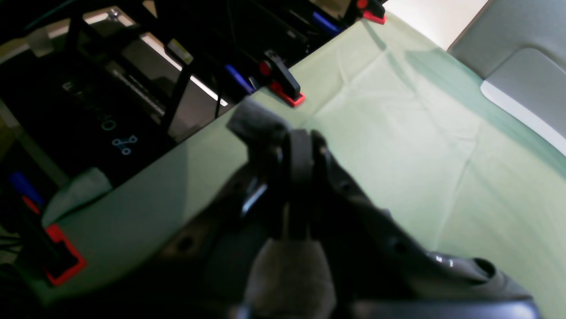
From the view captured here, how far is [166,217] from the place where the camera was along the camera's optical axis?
0.289 meters

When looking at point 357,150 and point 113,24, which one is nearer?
point 357,150

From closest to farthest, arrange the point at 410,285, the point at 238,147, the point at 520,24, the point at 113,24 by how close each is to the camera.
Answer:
1. the point at 410,285
2. the point at 238,147
3. the point at 520,24
4. the point at 113,24

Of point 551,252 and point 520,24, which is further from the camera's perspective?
point 520,24

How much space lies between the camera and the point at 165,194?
0.992 ft

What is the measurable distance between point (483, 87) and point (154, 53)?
1.047 meters

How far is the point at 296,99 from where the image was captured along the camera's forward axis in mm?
410

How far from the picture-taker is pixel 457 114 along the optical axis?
0.480m

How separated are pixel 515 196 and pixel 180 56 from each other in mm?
639

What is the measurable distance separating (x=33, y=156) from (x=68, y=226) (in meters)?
0.645

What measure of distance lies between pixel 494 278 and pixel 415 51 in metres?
0.467

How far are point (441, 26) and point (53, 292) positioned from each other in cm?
85.4

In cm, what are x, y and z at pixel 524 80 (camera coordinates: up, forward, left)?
(16.4, 51.0, -49.8)

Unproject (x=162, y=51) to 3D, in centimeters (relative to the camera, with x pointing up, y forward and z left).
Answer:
(41.1, 100.2, 45.7)

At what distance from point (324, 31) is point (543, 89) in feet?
1.589

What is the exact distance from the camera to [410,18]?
0.624 metres

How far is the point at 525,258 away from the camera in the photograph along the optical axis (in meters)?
0.341

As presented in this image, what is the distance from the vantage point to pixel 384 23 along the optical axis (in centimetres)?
58.9

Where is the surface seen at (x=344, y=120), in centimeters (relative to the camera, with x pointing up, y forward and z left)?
(6.3, 41.6, -10.0)

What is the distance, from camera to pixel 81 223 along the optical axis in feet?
0.886

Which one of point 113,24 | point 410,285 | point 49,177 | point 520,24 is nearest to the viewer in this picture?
point 410,285

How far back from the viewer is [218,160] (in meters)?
0.338

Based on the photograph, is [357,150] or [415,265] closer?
[415,265]
